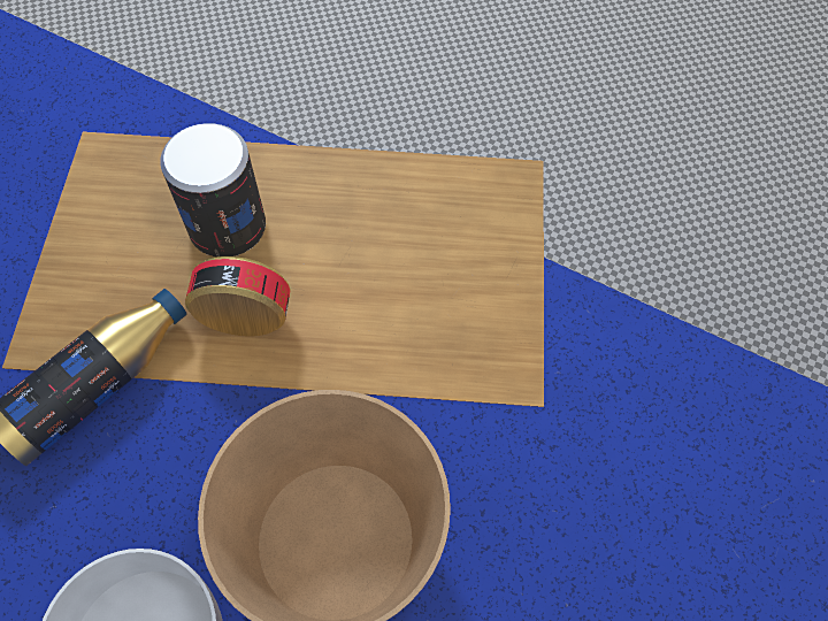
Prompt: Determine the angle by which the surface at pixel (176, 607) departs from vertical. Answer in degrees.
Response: 90°

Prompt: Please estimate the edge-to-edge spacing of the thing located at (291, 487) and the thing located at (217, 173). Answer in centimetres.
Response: 19.7 cm

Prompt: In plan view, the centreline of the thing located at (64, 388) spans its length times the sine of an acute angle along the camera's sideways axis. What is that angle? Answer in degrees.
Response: 42°

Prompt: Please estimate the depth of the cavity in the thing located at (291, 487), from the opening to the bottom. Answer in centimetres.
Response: 10.0 cm

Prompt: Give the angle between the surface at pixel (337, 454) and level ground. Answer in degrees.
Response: 75°

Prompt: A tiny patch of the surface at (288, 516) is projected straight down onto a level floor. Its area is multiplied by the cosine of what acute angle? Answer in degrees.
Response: 0°

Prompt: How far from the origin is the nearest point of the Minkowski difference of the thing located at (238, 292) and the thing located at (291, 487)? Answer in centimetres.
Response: 10.6 cm

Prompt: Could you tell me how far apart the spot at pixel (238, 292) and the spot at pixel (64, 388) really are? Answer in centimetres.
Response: 15.6 cm

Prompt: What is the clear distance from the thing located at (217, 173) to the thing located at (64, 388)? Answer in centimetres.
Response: 5.9 cm

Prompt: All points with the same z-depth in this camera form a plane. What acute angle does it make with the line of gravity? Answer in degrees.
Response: 62°

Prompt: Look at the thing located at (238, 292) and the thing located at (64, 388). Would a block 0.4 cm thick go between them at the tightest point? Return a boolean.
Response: true

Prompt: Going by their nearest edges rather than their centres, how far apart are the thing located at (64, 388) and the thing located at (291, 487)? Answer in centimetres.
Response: 14.3 cm

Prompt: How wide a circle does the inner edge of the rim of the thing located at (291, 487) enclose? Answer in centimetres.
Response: 16.4 cm

